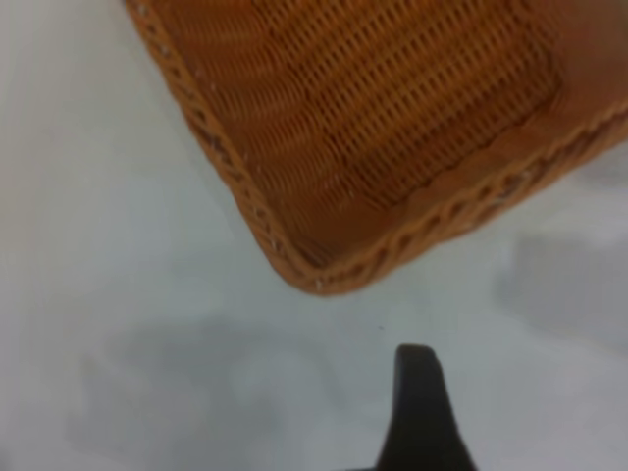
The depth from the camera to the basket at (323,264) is 10.7 inches.
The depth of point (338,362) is 14.8 inches.
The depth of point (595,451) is 12.8 inches.
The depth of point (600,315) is 12.6 inches.
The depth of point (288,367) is 15.3 inches.
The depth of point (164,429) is 16.9 inches.
